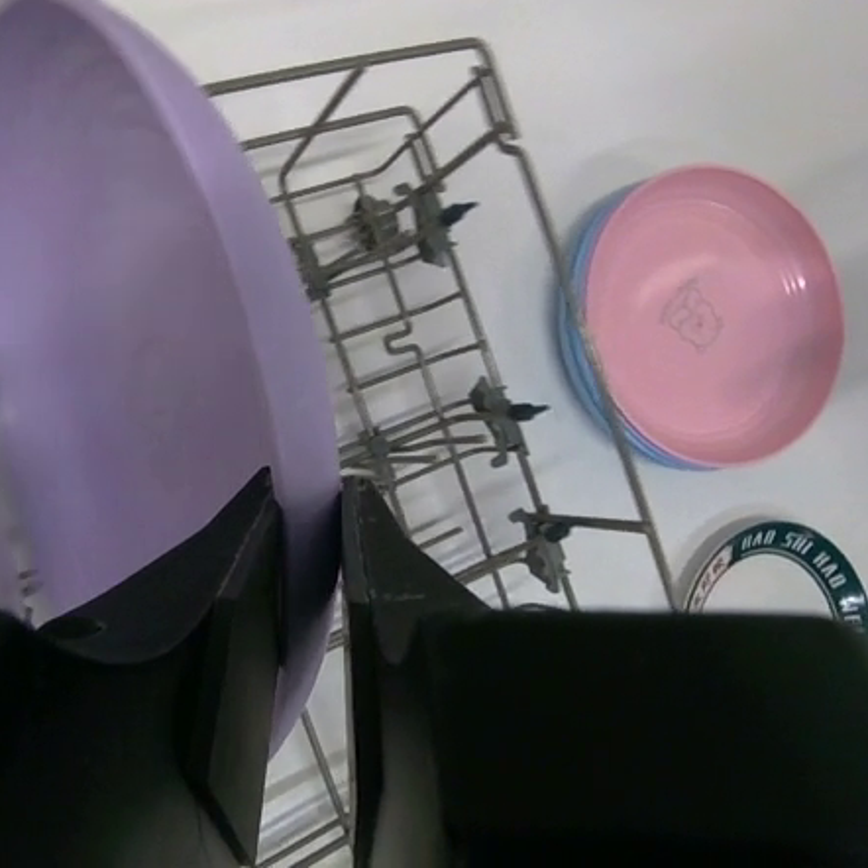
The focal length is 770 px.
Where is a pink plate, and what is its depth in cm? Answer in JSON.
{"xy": [715, 309], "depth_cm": 53.7}
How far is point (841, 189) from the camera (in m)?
0.621
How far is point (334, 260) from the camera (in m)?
0.473
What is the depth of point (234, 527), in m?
0.112
